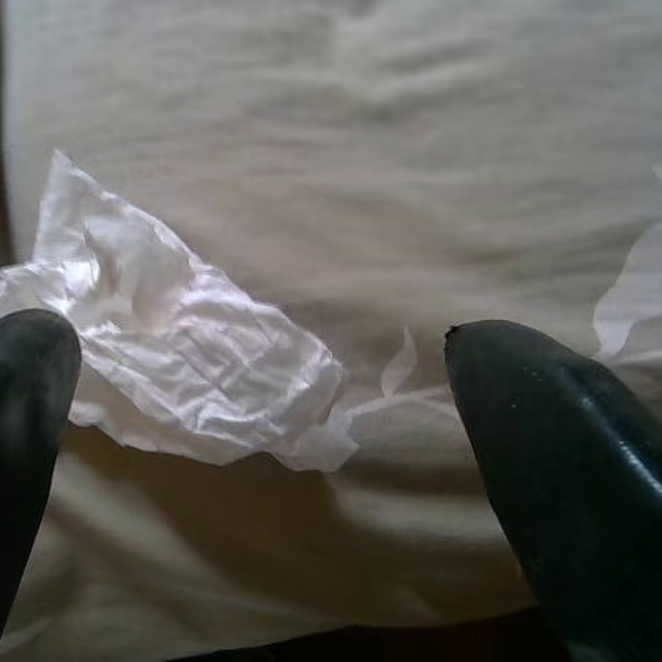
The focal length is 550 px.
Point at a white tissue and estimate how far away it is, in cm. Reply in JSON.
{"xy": [197, 371], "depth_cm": 14.0}
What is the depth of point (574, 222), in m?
0.19
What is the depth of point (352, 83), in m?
0.21
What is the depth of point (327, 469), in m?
0.16
